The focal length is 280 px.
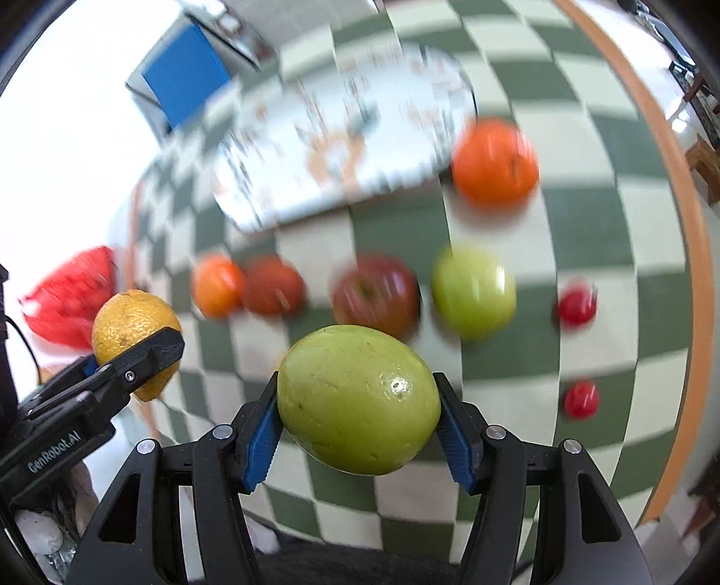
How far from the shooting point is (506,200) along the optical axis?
15.4 centimetres

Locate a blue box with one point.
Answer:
(185,72)

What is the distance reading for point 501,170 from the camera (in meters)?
0.140

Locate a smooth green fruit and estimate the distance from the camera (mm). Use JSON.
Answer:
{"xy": [351, 387], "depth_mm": 83}

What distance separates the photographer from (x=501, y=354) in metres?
0.185

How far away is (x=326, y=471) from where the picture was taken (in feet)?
0.836

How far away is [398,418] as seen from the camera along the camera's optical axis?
0.080m

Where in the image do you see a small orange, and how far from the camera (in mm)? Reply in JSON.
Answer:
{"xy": [495, 160], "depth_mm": 139}

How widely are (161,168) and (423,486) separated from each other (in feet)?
2.158

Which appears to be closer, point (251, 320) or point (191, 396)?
point (251, 320)

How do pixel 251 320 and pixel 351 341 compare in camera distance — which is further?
pixel 251 320

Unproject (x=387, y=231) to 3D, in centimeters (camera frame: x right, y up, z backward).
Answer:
(2.4, 6.0, -22.0)

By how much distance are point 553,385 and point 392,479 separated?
0.167 meters

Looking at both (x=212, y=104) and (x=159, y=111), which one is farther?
(x=159, y=111)

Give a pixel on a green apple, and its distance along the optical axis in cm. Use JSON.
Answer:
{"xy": [473, 290], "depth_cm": 15.3}

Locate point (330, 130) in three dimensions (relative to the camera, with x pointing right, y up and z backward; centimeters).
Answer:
(-2.6, 16.9, -23.0)

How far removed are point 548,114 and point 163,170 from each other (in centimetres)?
60.1

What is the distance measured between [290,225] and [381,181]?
4.08 inches

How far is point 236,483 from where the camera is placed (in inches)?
2.37

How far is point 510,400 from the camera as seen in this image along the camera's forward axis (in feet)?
0.597

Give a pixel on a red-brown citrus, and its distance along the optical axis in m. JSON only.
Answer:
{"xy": [272, 286], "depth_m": 0.214}

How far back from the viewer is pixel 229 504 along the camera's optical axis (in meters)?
0.048

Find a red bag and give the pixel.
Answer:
(72,295)
